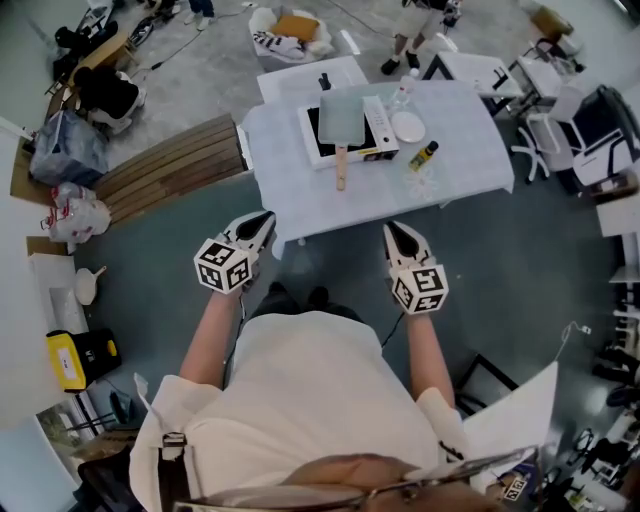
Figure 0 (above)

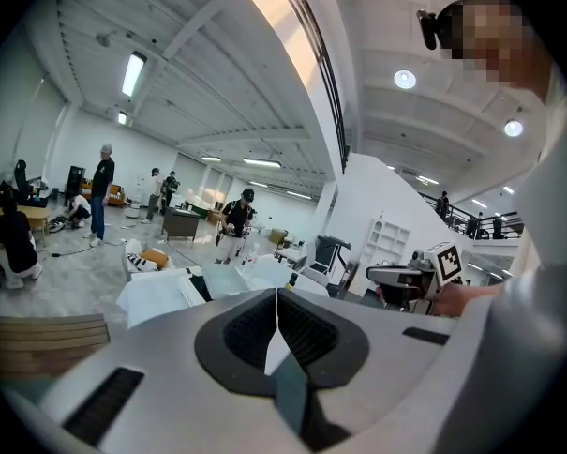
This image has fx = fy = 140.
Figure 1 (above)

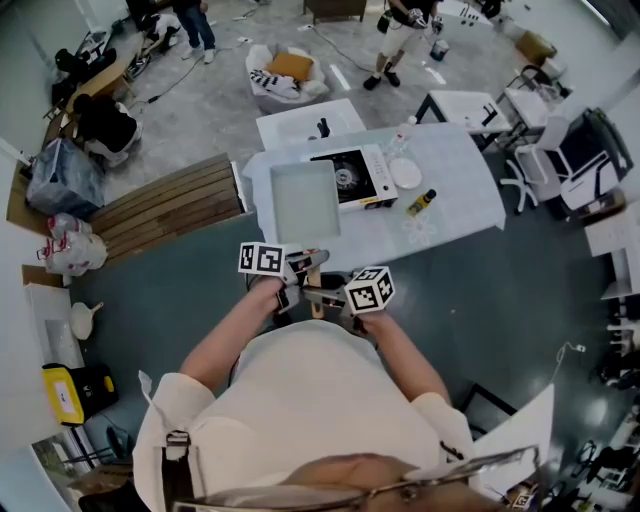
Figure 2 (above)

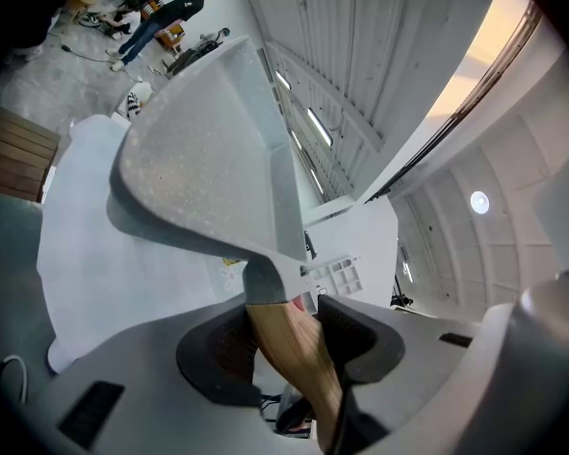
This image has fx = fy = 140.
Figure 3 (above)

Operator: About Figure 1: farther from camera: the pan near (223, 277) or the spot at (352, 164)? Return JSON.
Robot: {"answer": "spot at (352, 164)"}
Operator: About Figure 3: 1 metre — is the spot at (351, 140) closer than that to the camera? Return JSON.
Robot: {"answer": false}
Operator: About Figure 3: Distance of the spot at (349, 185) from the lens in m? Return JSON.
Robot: {"answer_m": 3.53}
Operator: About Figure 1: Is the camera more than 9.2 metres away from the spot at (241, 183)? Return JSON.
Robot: {"answer": false}
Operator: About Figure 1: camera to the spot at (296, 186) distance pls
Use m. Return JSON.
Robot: {"answer_m": 5.68}
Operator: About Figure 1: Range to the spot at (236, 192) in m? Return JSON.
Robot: {"answer_m": 6.04}
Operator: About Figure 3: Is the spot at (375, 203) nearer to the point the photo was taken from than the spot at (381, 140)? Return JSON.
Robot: {"answer": false}
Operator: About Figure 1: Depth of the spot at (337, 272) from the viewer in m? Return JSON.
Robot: {"answer_m": 2.68}
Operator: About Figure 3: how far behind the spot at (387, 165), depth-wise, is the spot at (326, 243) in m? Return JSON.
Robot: {"answer_m": 2.36}
